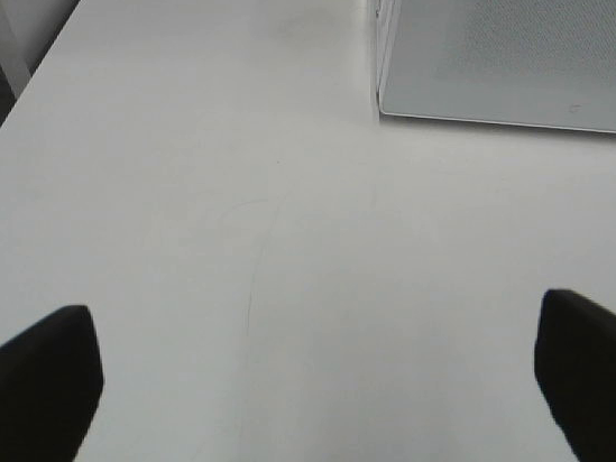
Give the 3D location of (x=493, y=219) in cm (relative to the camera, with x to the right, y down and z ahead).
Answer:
(15.9, -1.0, 47.5)

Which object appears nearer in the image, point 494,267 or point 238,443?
point 238,443

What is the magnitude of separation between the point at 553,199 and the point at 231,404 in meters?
0.327

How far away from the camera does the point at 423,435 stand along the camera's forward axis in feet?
1.182

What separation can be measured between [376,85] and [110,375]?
370 mm

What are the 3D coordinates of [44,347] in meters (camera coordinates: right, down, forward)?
(-0.047, 0.021, 0.101)

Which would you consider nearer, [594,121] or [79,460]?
[79,460]

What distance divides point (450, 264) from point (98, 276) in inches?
10.75

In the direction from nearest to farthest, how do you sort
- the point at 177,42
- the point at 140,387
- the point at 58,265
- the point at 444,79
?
the point at 140,387 < the point at 58,265 < the point at 444,79 < the point at 177,42

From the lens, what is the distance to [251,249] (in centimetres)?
44.5

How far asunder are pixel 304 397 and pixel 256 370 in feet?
0.124

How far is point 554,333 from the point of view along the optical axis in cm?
11.4

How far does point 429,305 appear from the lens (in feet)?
1.377

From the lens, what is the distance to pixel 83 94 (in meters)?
0.557

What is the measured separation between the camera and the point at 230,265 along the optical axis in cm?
43.5

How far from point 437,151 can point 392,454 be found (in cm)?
28.4

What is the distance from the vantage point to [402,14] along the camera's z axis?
453mm

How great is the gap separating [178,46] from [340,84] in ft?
0.615

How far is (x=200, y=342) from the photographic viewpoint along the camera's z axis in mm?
394

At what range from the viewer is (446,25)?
0.458 m

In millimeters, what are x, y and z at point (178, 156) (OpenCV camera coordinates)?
(-118, -68, 507)

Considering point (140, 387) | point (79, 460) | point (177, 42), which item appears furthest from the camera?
point (177, 42)

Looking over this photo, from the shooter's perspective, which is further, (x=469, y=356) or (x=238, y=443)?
(x=469, y=356)
